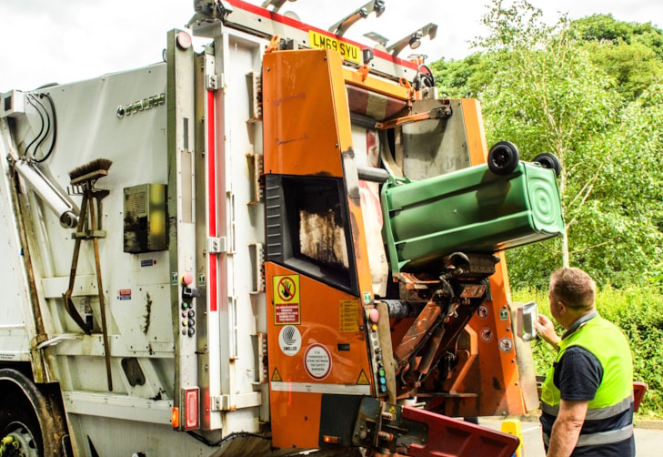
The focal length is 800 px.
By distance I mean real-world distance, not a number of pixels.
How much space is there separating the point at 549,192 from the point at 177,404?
226 cm

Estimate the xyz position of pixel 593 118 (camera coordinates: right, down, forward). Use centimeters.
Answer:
(613, -255, 1911)

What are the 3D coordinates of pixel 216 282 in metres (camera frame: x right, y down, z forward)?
(-0.62, 0.29, 4.30)

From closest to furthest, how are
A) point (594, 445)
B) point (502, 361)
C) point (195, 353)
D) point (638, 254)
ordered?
point (594, 445) → point (195, 353) → point (502, 361) → point (638, 254)

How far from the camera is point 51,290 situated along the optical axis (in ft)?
17.1

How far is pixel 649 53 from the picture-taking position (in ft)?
118

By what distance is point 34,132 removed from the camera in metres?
5.43

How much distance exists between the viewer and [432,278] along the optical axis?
4786 millimetres

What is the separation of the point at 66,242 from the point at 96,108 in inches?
34.5

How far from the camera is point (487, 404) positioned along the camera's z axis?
5.09m

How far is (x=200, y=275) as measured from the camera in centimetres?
428

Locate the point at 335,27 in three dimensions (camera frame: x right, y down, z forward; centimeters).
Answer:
(2, -129, 530)

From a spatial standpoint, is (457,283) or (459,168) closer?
(457,283)

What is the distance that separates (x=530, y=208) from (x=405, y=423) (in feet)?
4.08

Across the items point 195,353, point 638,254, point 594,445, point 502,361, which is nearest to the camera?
point 594,445

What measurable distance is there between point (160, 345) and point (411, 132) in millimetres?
2312

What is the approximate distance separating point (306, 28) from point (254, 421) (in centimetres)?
240

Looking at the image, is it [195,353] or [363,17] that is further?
[363,17]

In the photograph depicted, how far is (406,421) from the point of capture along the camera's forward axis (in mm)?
3862

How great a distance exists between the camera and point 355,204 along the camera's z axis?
414 cm

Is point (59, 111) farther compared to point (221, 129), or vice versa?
point (59, 111)

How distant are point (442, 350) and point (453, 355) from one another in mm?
335

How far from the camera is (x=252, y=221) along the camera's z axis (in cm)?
447
